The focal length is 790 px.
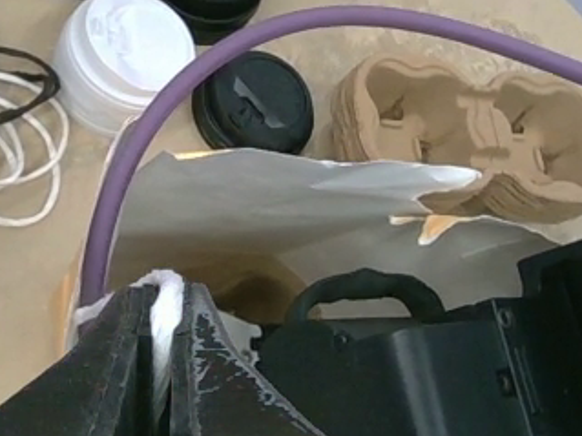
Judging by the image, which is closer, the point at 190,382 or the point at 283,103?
the point at 190,382

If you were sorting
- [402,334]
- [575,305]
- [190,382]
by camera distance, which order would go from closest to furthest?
[190,382]
[402,334]
[575,305]

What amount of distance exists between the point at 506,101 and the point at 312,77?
0.481 ft

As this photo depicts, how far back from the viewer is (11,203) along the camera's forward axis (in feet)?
1.554

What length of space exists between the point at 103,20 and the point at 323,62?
0.658 feet

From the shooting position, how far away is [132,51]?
19.27 inches

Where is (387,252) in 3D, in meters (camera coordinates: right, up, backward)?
(0.034, -0.012, -0.293)

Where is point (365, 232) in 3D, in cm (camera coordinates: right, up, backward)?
(2.7, -0.5, -29.4)

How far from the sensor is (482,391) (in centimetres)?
22.6

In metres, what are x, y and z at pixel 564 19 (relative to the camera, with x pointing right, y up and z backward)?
(0.258, 0.190, -0.765)

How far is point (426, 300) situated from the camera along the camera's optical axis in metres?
0.259

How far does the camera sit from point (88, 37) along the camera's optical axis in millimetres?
469

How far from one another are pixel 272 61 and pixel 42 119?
0.173 metres

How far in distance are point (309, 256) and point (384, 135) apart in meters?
0.279

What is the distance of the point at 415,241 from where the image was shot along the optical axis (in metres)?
0.290

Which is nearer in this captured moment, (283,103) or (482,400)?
(482,400)

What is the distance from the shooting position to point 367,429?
0.712 ft

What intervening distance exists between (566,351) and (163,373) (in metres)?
0.178

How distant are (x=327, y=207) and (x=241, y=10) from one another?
31.7 centimetres

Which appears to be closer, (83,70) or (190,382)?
(190,382)

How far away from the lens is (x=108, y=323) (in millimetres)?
117

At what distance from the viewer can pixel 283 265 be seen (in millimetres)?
317

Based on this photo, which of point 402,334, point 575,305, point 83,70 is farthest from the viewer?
point 83,70
